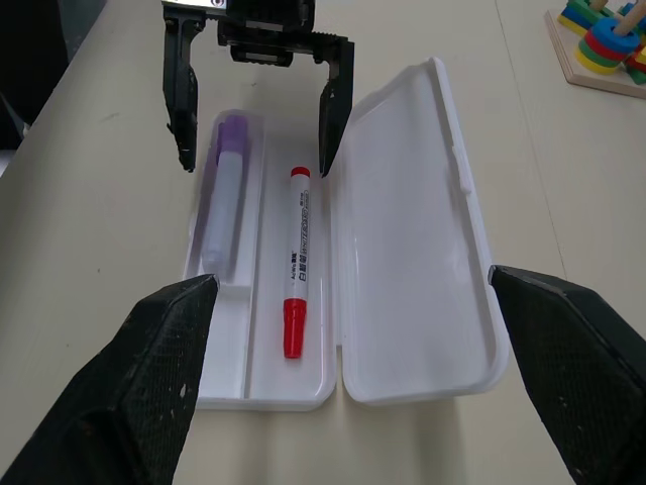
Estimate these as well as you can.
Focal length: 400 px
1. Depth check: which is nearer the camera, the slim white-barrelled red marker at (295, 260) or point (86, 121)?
slim white-barrelled red marker at (295, 260)
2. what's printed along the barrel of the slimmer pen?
dark lettering, including chinese characters
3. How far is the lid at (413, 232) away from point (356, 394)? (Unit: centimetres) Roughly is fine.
9
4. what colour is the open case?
it's white.
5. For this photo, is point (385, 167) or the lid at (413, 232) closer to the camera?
lid at (413, 232)
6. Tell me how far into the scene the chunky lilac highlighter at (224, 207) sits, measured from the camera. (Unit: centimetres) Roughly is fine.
25
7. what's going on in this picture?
an open pencil case with a couple of pens in it sits on a pale tabletop, with black gripper parts around it and a stacking toy off in the corner.
